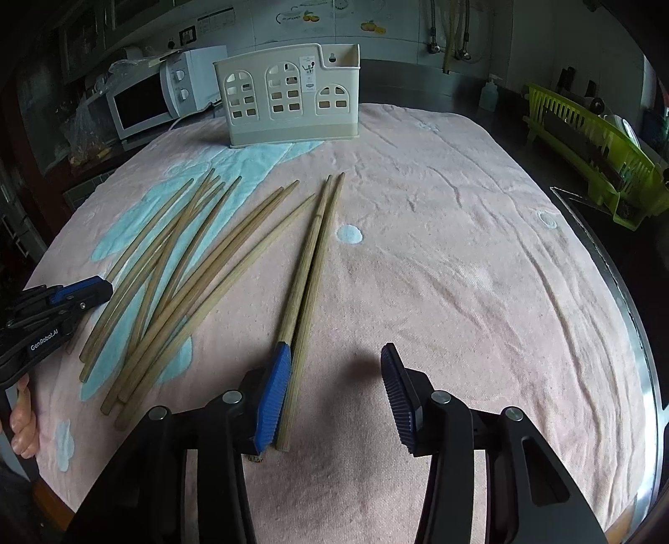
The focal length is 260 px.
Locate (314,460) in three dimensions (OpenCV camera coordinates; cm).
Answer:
(-0.9, 8.3, 10.1)

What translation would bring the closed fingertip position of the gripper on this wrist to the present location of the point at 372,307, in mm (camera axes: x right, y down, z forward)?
(22, -23, 24)

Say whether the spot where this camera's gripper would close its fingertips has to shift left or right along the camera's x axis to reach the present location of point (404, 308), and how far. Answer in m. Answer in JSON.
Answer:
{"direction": "right", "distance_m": 0.041}

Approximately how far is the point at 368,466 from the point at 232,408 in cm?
7.2

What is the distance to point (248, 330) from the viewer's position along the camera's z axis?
0.146m

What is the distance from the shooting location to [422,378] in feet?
0.291

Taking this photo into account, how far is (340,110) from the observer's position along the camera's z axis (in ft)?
0.947

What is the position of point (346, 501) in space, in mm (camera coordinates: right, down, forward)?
(6, 99, 87)

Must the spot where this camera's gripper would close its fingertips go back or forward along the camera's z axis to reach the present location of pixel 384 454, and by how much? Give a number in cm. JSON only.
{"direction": "back", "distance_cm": 2.8}

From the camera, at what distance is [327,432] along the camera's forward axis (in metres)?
0.110

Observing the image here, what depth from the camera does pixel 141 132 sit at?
655mm

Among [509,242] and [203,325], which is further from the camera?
[509,242]

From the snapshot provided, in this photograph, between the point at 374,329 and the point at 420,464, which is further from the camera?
the point at 374,329

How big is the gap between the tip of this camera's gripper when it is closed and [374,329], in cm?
2.9

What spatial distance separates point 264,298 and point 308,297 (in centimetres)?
2.9

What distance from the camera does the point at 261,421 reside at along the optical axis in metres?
0.067

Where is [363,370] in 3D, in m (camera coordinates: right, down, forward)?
(0.016, 0.045, 0.129)

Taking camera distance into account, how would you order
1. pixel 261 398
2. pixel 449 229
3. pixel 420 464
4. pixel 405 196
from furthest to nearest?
1. pixel 405 196
2. pixel 449 229
3. pixel 420 464
4. pixel 261 398

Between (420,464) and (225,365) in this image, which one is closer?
(420,464)

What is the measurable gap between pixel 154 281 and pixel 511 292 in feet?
0.884

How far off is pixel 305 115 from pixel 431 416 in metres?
0.355

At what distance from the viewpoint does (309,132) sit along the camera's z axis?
12.22 inches

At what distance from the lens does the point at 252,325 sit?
148mm

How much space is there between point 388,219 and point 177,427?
0.196 metres

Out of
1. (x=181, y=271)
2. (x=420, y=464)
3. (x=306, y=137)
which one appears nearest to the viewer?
(x=420, y=464)

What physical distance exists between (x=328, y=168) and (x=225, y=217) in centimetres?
12.1

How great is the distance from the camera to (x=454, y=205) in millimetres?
216
